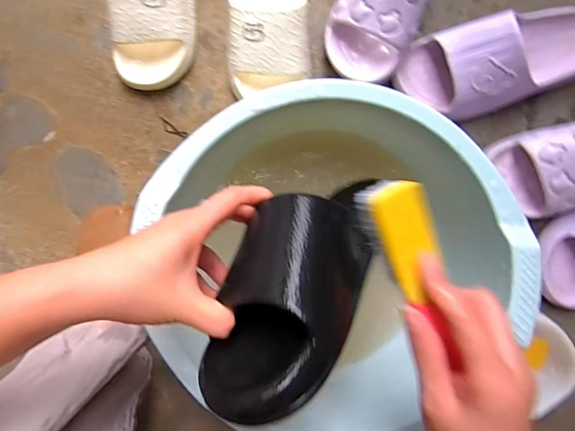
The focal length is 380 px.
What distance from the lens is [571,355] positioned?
0.48m

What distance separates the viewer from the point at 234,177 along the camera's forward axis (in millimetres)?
463

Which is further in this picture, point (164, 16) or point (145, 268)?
point (164, 16)

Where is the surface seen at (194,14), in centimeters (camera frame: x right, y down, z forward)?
(-12.4, -26.6, 46.9)

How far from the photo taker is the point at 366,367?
426mm

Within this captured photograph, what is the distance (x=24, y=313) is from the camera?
0.21m

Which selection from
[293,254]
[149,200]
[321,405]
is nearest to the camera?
[293,254]

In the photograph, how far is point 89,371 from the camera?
324mm

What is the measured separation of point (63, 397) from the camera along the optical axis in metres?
0.29

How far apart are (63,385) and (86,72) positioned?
38.8 cm

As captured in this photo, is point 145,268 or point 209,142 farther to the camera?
point 209,142

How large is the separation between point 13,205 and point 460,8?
26.00 inches

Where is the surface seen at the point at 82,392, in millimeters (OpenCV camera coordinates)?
(-166, 140, 308)

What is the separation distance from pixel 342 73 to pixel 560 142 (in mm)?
259

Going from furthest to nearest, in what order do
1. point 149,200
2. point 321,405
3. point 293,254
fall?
point 321,405 > point 149,200 > point 293,254

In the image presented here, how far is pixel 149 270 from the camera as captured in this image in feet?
0.78

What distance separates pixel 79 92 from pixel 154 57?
0.12 metres

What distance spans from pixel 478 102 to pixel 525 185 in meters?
0.12

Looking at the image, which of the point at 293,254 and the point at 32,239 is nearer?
the point at 293,254

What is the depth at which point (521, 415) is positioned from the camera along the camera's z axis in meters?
0.25

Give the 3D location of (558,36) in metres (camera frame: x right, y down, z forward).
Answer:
(0.337, -0.227, 0.486)

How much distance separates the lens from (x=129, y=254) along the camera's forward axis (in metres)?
0.23

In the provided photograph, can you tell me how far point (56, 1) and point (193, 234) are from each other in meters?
0.46
